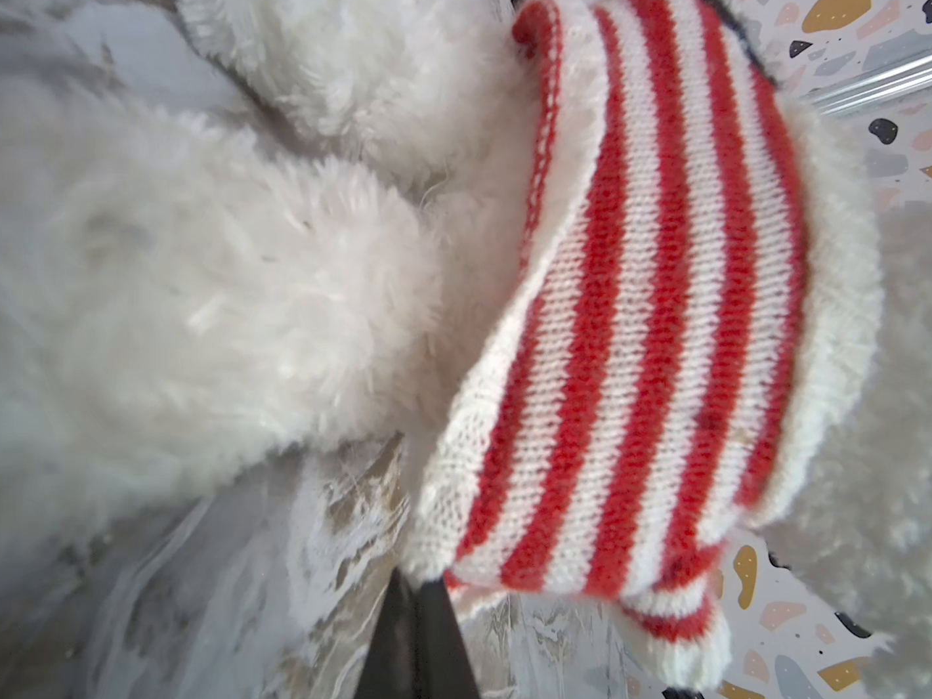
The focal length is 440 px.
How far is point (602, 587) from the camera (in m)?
0.10
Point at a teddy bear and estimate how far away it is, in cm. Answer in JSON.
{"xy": [564, 262], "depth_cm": 9.3}
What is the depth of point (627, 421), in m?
0.09
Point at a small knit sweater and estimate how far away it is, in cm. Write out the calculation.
Location: (621, 443)
Edge pixels: (517, 289), (866, 363)
Apparent size = sqrt((866 - 517)^2 + (363 - 289)^2) = 357 px
Real size ≈ 7.8 cm
Depth = focal length * real size / apparent size = 440 * 7.8 / 357 = 9.6 cm
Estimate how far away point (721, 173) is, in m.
0.10
